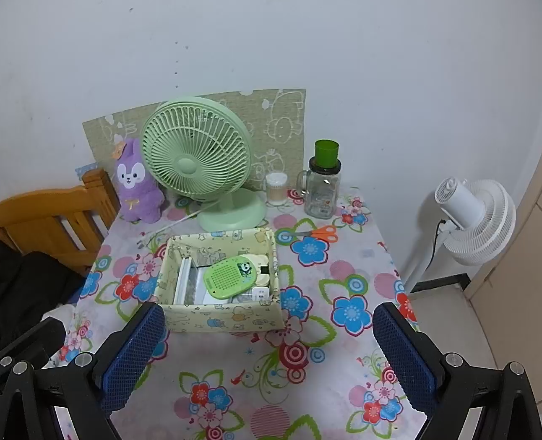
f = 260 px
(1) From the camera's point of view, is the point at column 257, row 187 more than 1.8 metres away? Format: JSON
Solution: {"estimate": false}
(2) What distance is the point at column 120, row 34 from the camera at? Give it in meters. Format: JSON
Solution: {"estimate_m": 0.408}
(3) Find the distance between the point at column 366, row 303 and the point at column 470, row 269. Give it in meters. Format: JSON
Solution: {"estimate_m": 1.177}
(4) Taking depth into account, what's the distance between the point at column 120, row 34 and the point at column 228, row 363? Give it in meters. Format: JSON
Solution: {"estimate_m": 0.727}
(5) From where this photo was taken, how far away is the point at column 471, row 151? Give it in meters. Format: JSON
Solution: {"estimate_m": 0.670}
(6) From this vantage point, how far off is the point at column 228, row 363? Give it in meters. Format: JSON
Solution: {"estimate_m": 0.370}
